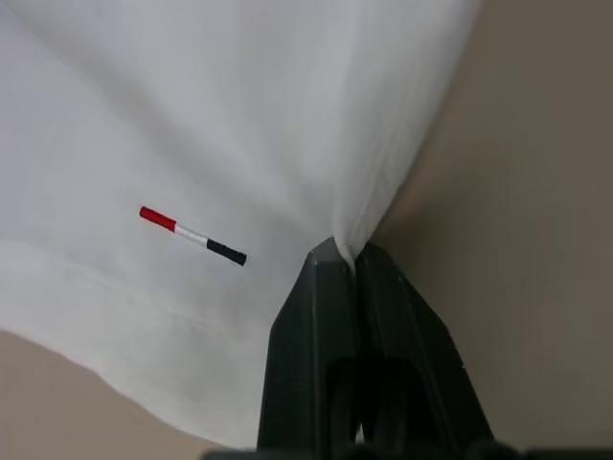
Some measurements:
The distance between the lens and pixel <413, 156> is 81 mm.
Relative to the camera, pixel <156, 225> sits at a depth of 105 mm.
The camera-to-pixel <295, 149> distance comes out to 91 mm.
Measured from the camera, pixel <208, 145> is 97 mm away.
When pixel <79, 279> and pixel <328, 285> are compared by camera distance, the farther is pixel <79, 279>.
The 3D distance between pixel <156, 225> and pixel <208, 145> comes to 28 mm.
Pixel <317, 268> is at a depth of 74 mm.
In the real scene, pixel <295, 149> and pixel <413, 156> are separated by 28 mm, point to point.
